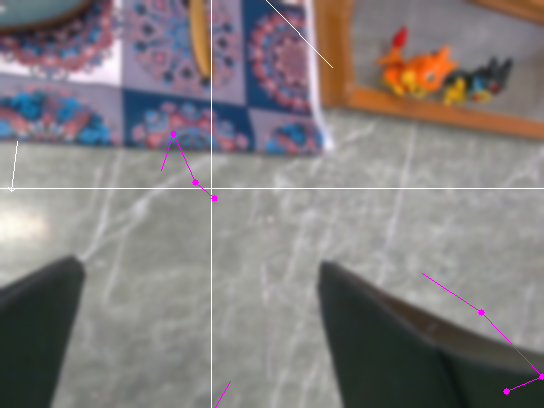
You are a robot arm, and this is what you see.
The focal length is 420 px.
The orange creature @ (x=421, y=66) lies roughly 0.348 metres from the fingertips.
